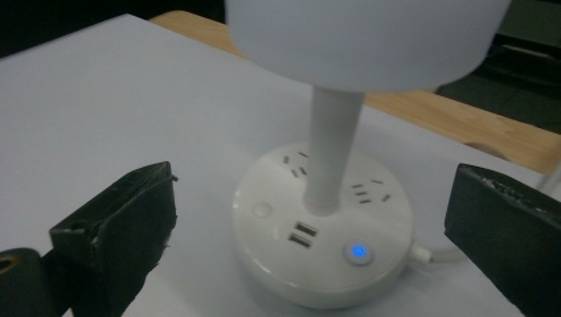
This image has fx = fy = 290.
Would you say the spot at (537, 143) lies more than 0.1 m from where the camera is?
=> yes
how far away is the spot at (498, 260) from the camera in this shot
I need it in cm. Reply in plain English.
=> The camera is separated from the spot at (498, 260) by 7.2 cm.
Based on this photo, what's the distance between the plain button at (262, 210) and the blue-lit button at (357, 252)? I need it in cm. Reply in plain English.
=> Straight-line distance, the plain button at (262, 210) to the blue-lit button at (357, 252): 6.2 cm.
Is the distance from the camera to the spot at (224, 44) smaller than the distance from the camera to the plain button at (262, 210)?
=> no
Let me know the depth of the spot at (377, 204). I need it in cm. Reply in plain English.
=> The estimated depth of the spot at (377, 204) from the camera is 18.5 cm.
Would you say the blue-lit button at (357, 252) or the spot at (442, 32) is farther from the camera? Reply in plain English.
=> Of the blue-lit button at (357, 252) and the spot at (442, 32), the one with the larger depth is the blue-lit button at (357, 252).
